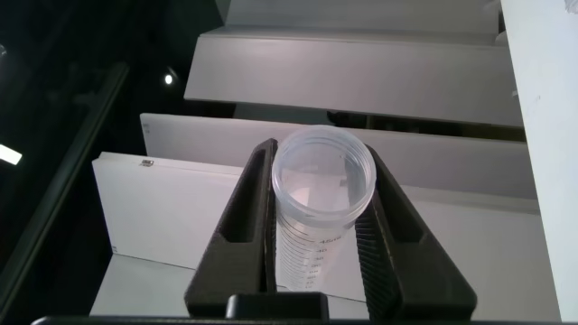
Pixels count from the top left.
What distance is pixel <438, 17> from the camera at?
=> 187 cm.
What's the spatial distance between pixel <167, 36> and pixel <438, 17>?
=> 220 cm.
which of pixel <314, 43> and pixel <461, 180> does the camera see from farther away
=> Pixel <314, 43>.
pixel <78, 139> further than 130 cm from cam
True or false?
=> True.
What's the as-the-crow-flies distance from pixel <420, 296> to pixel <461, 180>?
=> 112 cm.
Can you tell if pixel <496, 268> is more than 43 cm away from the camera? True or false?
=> True.
